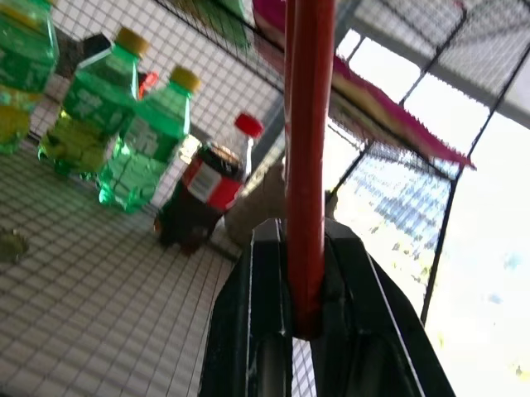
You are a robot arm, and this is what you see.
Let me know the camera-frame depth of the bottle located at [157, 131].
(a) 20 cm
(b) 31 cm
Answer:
b
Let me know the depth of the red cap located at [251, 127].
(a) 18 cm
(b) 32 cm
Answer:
b
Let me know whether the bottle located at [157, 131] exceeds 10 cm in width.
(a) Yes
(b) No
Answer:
b
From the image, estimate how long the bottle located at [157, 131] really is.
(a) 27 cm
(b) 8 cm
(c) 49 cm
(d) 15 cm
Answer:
d
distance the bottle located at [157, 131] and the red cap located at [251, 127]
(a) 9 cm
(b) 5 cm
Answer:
a
